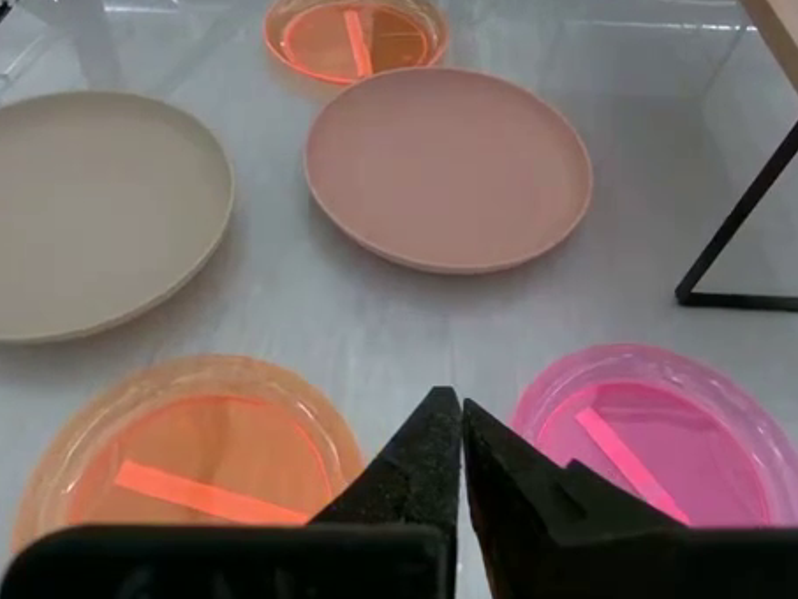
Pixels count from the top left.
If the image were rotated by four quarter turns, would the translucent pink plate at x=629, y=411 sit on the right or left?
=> Right
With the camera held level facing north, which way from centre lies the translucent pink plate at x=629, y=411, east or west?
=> East
